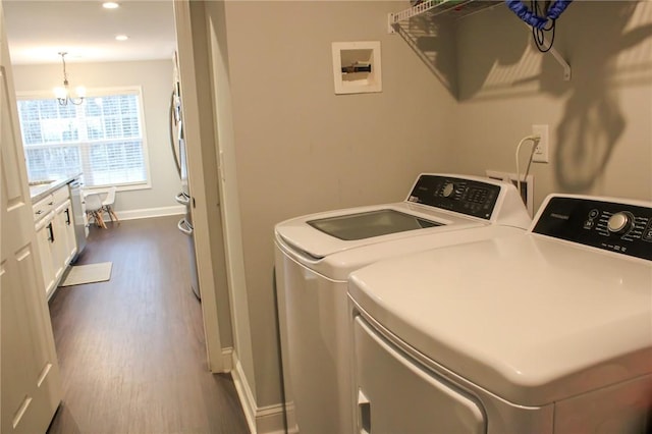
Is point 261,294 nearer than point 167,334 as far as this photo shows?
Yes

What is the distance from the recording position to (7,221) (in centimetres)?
206

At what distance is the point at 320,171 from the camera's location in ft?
6.24

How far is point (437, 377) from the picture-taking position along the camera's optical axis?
81 centimetres

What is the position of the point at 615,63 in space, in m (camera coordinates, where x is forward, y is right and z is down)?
(1.29, 0.76, -0.40)

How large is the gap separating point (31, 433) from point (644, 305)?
231cm

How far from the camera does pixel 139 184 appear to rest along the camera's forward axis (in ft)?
25.8

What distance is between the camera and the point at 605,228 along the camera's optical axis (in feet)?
3.78

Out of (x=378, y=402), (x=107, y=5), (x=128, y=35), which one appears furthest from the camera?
(x=128, y=35)

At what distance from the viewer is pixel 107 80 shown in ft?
24.6

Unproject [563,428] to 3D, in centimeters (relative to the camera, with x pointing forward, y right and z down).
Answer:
(69, 33, 30)

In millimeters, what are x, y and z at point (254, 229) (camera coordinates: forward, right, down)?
(1870, -274, 49)

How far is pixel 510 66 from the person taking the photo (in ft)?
5.52

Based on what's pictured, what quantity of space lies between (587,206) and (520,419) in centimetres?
74

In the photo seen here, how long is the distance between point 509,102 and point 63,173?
768 cm

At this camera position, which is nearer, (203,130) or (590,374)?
(590,374)

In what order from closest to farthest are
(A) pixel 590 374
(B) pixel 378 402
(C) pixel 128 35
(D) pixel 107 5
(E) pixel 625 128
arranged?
(A) pixel 590 374 < (B) pixel 378 402 < (E) pixel 625 128 < (D) pixel 107 5 < (C) pixel 128 35

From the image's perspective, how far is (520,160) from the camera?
1.70m

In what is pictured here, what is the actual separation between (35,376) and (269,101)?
1621 millimetres

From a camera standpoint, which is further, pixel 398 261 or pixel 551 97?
pixel 551 97

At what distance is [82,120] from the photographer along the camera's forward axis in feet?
25.0

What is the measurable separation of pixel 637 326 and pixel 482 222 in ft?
2.47

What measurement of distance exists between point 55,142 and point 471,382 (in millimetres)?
8256
